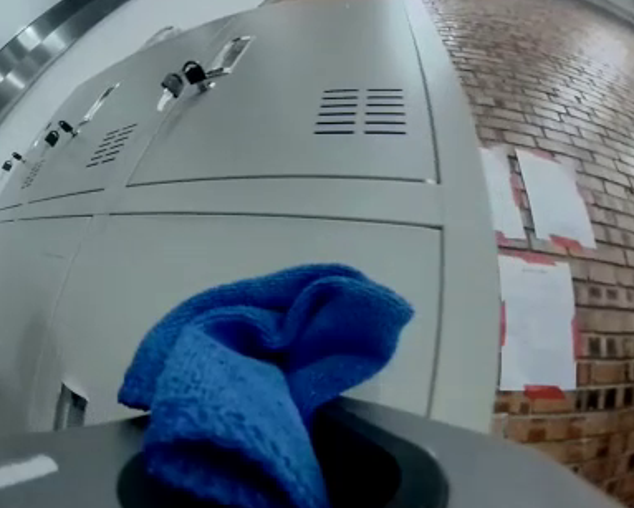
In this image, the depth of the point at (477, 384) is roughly 97 millimetres.
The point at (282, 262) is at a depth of 136 millimetres.
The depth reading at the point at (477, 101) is 761 millimetres.
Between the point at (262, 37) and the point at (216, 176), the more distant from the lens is the point at (262, 37).
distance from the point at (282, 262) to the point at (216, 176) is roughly 92 millimetres
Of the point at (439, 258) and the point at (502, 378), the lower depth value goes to the point at (439, 258).
